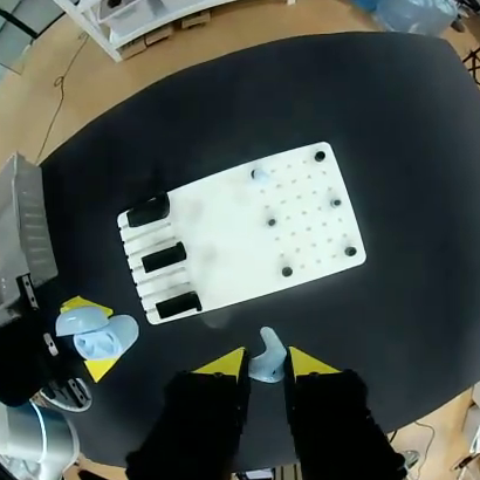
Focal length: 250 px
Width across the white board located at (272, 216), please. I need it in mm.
Somewhere near 158 millimeters.

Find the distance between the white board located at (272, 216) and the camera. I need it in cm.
I'd say 28.7 centimeters.

